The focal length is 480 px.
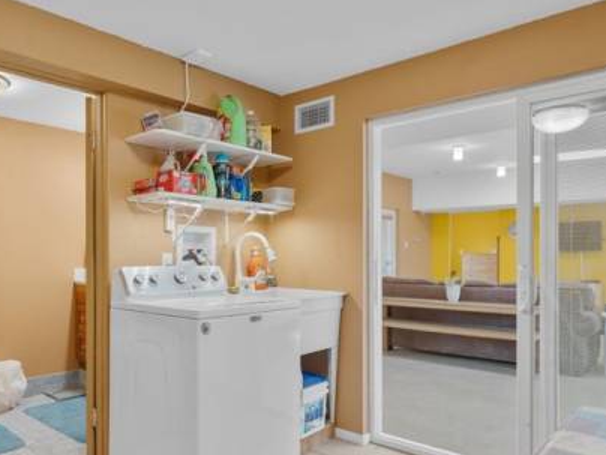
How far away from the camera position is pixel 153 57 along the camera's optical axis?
264 centimetres

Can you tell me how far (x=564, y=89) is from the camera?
99.0 inches

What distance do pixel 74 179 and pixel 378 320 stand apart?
9.36ft

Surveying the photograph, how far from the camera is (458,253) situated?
9.30m

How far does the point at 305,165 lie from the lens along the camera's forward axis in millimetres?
3365

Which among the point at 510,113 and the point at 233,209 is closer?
the point at 233,209

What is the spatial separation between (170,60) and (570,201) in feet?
7.20

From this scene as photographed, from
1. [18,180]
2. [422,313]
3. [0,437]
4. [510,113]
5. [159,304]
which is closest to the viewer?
[159,304]

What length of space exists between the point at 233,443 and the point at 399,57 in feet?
7.43

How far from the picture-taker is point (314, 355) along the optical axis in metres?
3.19

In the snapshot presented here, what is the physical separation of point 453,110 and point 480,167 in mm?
5036

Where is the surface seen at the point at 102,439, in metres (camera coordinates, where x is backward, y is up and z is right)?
(-2.44, -1.16, -1.10)

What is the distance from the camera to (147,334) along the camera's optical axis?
2.23 m

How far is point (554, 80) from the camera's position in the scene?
2.53 meters

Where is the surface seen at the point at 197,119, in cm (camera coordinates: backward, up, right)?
(-265, 58, -60)

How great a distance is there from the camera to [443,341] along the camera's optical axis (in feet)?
19.4

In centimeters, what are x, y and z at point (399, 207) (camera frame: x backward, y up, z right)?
(-832, 28, 153)

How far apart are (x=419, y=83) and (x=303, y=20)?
31.9 inches

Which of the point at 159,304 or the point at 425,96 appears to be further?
the point at 425,96

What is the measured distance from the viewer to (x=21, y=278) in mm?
3671

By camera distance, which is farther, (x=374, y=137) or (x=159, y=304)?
(x=374, y=137)

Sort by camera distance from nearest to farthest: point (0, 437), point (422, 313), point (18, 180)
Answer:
point (0, 437) → point (18, 180) → point (422, 313)

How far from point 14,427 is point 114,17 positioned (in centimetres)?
260
